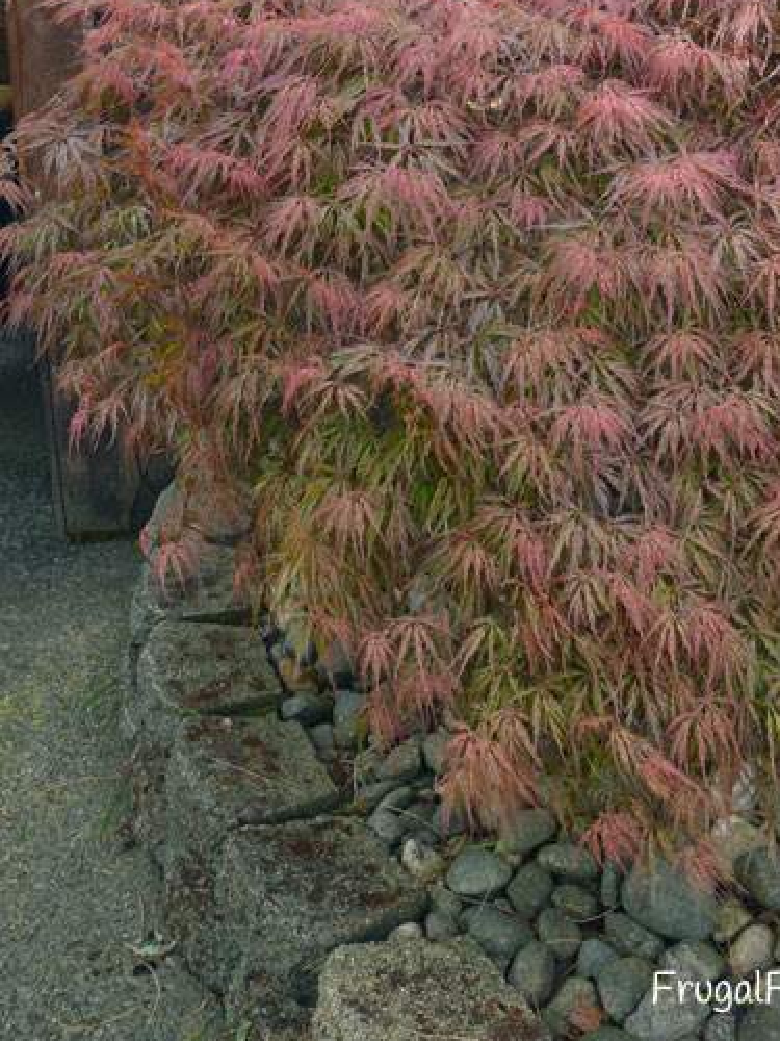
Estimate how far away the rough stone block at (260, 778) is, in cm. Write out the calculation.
Endpoints: (163, 787), (337, 788)
Actual span ≈ 33.8 cm
Span in the image = sqrt((337 - 163)^2 + (788 - 787)^2) = 174 px
Focal length ≈ 1510 px
Distance from the camera = focal length * actual span / span in the image = 1510 * 33.8 / 174 = 293.3 cm
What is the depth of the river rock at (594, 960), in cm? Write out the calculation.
Endpoints: (577, 973), (609, 943)
Actual span ≈ 7.5 cm
Span in the image = sqrt((609 - 577)^2 + (973 - 943)^2) = 44 px
Distance from the camera = focal length * actual span / span in the image = 1510 * 7.5 / 44 = 257.4 cm
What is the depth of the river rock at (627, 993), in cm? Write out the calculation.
Endpoints: (622, 956), (622, 1022)
Actual span ≈ 11.0 cm
Span in the image = 1022 - 956 = 66 px
Distance from the camera = focal length * actual span / span in the image = 1510 * 11.0 / 66 = 251.7 cm
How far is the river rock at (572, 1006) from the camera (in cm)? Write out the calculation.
Endpoints: (542, 1014), (603, 1015)
Actual span ≈ 10.3 cm
Span in the image = sqrt((603 - 542)^2 + (1015 - 1014)^2) = 61 px
Distance from the camera = focal length * actual span / span in the image = 1510 * 10.3 / 61 = 255.0 cm
